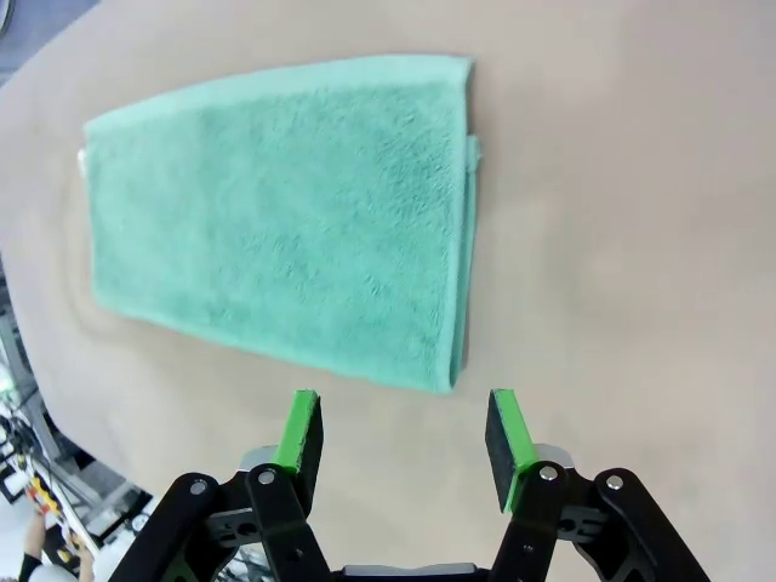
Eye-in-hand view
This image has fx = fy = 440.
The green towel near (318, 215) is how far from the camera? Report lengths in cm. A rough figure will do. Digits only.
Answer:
26
